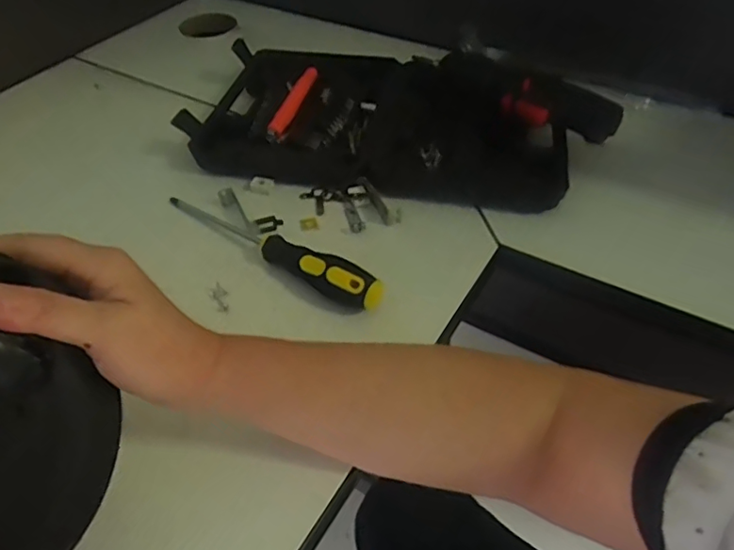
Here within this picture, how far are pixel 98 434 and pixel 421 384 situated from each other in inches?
6.41

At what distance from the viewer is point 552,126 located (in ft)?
1.694

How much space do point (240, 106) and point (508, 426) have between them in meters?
0.462

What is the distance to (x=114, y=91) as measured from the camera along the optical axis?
64.2cm

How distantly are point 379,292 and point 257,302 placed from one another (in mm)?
93

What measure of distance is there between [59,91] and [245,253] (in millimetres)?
380

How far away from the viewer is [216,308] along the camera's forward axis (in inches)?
16.56

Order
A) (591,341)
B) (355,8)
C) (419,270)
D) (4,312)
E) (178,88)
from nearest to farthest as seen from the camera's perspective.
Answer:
(4,312), (419,270), (591,341), (178,88), (355,8)

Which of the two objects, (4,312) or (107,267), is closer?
(4,312)

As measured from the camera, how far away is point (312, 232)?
1.578 feet

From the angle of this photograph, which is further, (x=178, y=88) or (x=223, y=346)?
(x=178, y=88)

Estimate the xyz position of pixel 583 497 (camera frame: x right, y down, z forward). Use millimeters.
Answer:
(111, 114, 299)

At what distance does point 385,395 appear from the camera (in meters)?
0.296

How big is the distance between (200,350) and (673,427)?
0.762ft

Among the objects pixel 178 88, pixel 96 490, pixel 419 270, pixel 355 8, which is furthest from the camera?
pixel 355 8

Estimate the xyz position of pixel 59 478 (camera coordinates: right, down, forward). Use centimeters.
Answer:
(-13.8, 9.1, 24.5)

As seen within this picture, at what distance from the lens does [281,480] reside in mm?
345

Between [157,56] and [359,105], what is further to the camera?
[157,56]

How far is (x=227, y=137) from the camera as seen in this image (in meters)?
0.547

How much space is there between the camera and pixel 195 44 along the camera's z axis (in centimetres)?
73.8

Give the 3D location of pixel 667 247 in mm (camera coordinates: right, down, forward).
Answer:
(286, -26, 563)

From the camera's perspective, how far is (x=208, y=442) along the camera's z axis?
1.118 ft

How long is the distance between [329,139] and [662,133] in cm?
32.2
